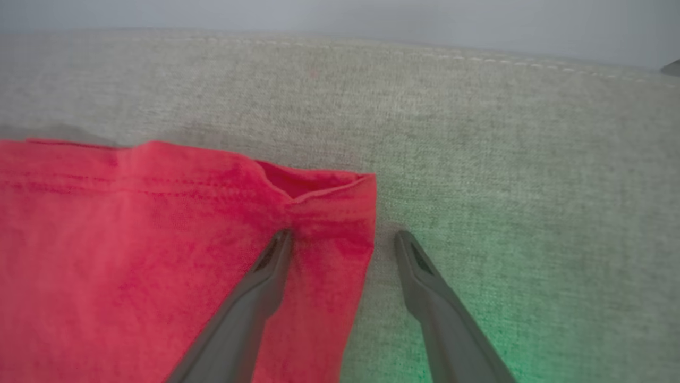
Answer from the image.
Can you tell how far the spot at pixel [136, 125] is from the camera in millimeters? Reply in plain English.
About 131 mm from the camera.
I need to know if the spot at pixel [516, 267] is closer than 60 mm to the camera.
No.
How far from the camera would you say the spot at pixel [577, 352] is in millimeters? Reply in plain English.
I'd estimate 87 mm.
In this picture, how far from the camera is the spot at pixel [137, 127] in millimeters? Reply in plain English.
132 mm from the camera.
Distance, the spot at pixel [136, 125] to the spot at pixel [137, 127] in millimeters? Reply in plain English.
Approximately 1 mm.
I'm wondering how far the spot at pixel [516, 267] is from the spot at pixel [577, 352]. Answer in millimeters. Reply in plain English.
About 34 mm, straight-line.
